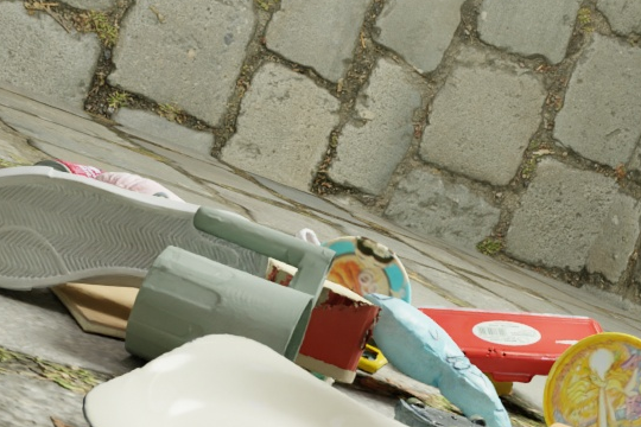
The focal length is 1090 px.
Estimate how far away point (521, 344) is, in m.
1.070
